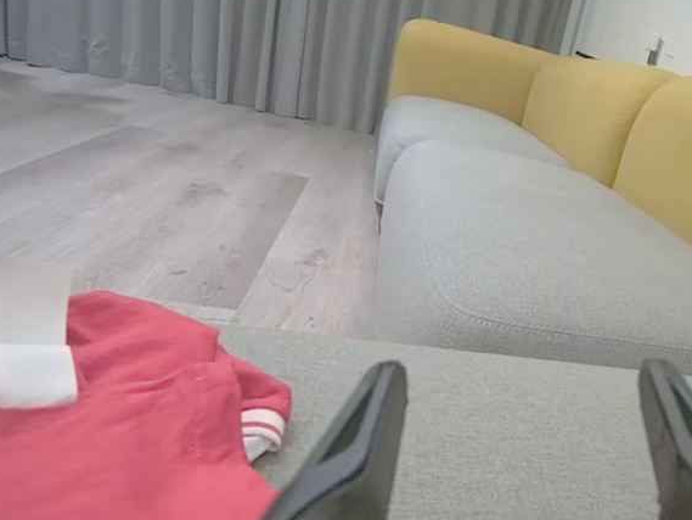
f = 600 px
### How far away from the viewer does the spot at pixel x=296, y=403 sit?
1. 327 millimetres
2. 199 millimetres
1.

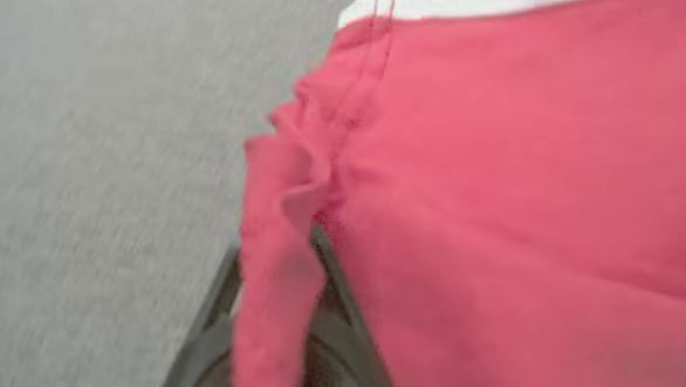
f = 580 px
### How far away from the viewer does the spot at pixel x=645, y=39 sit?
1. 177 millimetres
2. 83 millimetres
1.

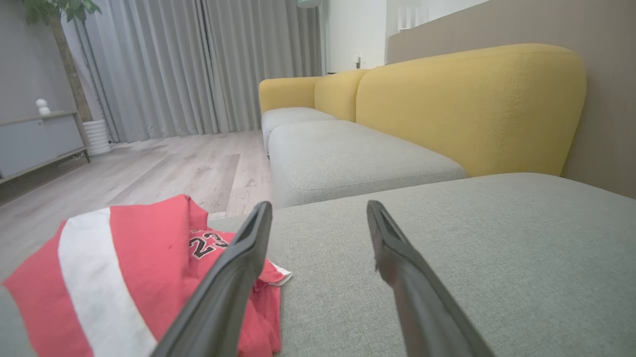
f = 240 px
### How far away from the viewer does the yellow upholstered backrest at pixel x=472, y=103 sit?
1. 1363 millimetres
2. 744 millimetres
2.

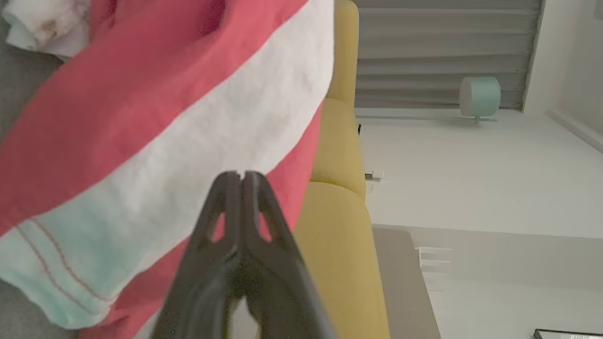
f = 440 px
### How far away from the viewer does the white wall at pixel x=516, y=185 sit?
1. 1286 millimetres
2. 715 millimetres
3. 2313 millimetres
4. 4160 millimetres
3.

